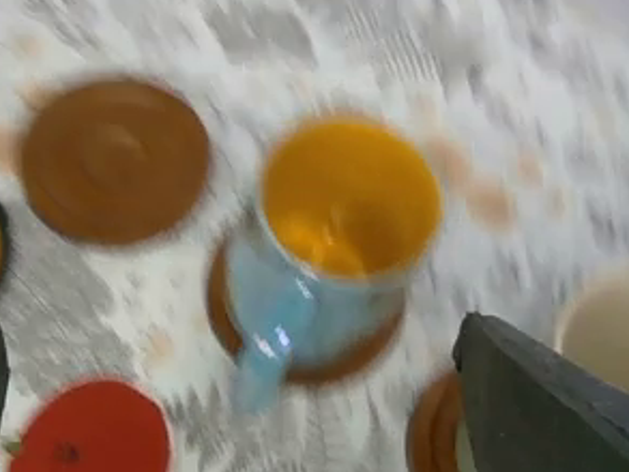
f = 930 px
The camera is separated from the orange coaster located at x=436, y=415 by 48.3 centimeters.
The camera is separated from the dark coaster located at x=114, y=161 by 52.1 centimeters.
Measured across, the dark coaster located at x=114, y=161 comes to 10.5 centimeters.
